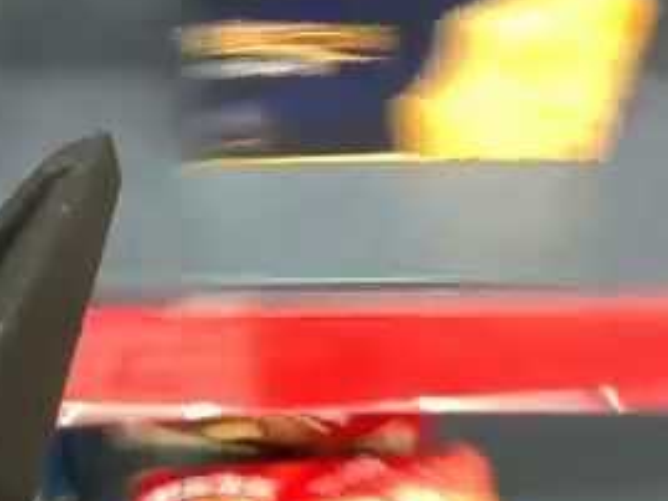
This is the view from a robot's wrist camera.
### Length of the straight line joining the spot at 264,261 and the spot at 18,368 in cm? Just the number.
20.8

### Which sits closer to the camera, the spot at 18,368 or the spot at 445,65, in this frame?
spot at 18,368

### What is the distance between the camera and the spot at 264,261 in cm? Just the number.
30.0

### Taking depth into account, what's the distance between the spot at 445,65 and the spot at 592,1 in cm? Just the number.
6.0

